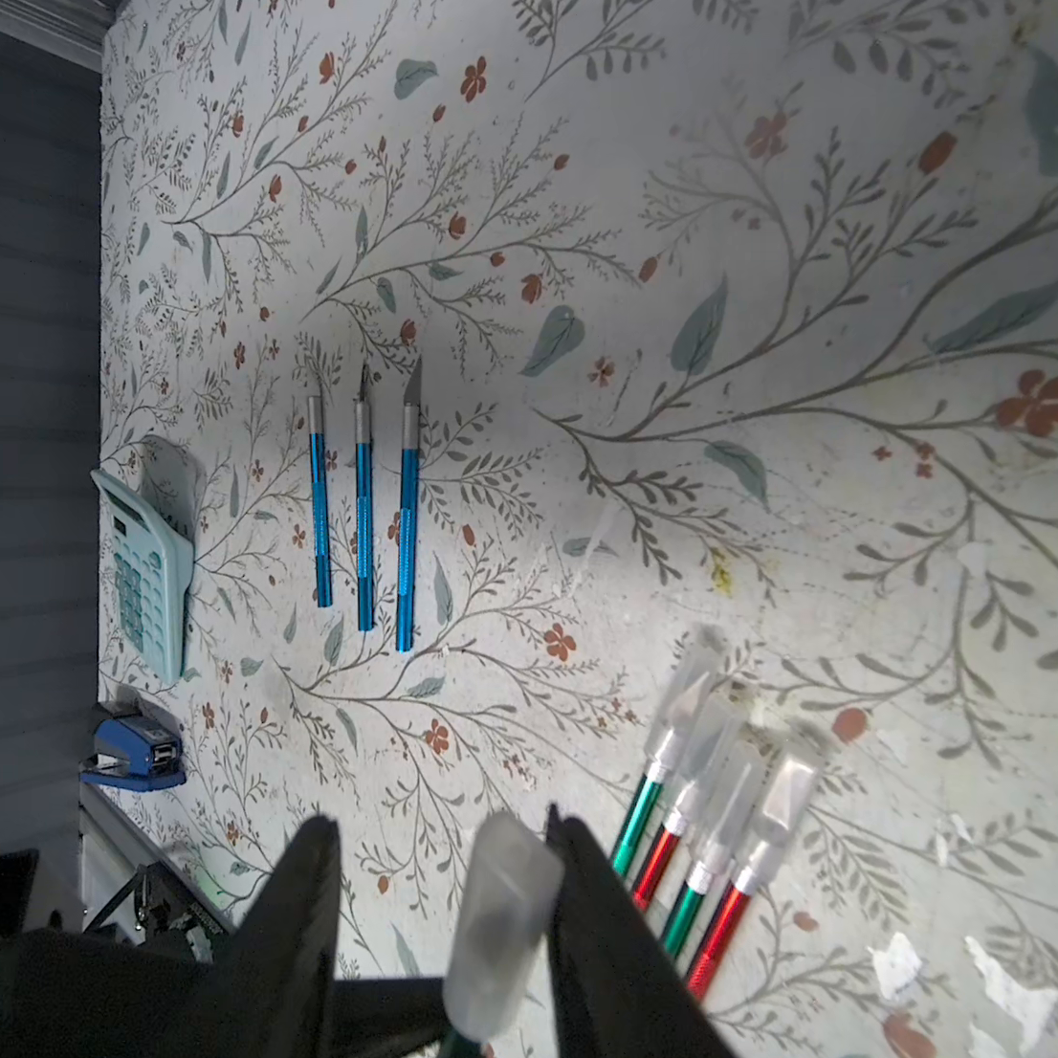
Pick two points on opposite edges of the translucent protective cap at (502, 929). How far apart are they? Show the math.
Physical span ≈ 1.2 cm
Opposite edges: (458, 919), (540, 939)
Span in the image = √((540 − 458)² + (939 − 919)²) = 84 px
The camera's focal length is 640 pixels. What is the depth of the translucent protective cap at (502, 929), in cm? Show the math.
Depth = focal length × physical span ÷ span in the image = 640 × 1.2 ÷ 84 = 9.1 cm
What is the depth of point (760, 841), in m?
0.197
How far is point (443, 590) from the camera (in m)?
0.307
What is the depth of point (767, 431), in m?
0.205
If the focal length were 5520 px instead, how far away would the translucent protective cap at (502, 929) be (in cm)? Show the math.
Depth = focal length × physical span ÷ span in the image = 5520 × 1.2 ÷ 84 = 78.9 cm
